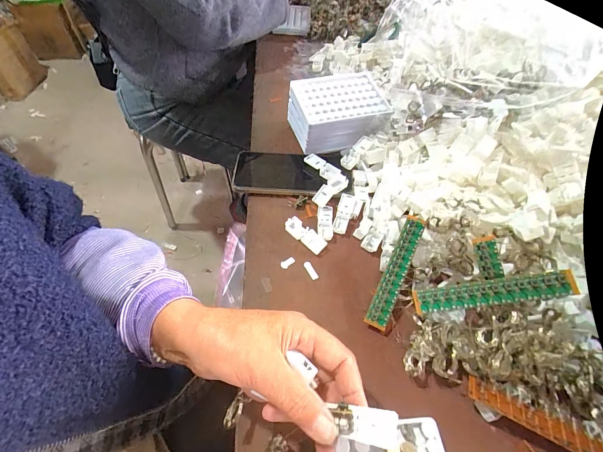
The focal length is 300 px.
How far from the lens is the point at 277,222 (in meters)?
0.389

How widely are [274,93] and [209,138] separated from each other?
0.277 m

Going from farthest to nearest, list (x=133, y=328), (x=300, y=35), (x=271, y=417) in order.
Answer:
(x=300, y=35)
(x=133, y=328)
(x=271, y=417)

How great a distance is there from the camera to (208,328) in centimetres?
22.0

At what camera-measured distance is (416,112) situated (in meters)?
0.435

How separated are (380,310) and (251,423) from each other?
160 millimetres

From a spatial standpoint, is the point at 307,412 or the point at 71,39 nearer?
the point at 307,412

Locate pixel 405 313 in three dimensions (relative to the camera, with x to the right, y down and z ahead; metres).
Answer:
(0.112, 0.095, 0.332)

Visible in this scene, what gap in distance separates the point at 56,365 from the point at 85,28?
2.597 m

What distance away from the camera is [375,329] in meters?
0.317

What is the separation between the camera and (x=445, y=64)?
0.606m

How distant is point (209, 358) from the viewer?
0.211 m

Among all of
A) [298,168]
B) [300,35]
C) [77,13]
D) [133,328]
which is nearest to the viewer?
[133,328]

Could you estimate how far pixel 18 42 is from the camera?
6.330 ft

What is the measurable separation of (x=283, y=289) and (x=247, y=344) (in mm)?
129

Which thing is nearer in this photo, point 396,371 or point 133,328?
point 133,328

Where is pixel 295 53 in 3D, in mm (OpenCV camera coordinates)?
(-15, -394, 689)

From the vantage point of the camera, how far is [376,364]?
0.307 m

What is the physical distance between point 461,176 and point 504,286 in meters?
0.151

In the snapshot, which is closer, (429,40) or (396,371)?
(396,371)

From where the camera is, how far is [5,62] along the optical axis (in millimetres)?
1737

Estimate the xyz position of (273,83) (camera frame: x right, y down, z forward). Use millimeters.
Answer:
(-56, -277, 583)

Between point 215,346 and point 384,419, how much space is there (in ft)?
0.393
